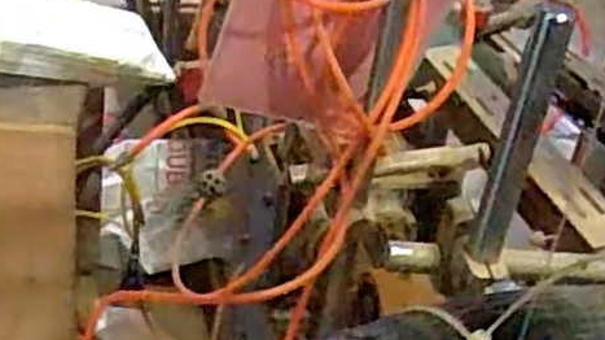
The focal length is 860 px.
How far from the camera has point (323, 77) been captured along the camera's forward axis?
986 millimetres

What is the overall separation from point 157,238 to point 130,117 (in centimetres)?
53.3

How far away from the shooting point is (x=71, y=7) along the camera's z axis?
1552mm

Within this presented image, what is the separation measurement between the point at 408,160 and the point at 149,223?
48.98 inches

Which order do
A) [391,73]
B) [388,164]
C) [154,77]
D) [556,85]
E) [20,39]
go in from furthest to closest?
1. [154,77]
2. [20,39]
3. [556,85]
4. [388,164]
5. [391,73]

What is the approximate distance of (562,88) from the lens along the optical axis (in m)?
1.222

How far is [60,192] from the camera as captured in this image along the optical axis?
1472mm

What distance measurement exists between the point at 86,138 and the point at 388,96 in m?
0.930

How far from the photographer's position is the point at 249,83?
1.007 metres

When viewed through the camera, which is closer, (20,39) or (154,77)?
(20,39)

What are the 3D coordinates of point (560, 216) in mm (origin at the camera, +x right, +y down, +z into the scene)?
(254, 45, 874)

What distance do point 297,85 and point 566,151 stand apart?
453 millimetres

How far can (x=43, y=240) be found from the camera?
153.9 cm

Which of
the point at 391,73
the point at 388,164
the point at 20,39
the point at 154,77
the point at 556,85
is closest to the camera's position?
the point at 391,73

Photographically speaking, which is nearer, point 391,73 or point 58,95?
point 391,73

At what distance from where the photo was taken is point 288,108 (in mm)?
1034

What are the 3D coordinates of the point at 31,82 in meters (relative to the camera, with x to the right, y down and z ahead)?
(-0.470, -0.152, 1.465)

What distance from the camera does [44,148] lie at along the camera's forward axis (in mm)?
1435

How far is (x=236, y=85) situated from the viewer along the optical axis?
100.6 centimetres

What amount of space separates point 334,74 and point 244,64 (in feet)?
0.340

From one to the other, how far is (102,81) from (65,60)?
97mm

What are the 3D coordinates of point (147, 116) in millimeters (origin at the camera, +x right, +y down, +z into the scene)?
(-295, -102, 1610)
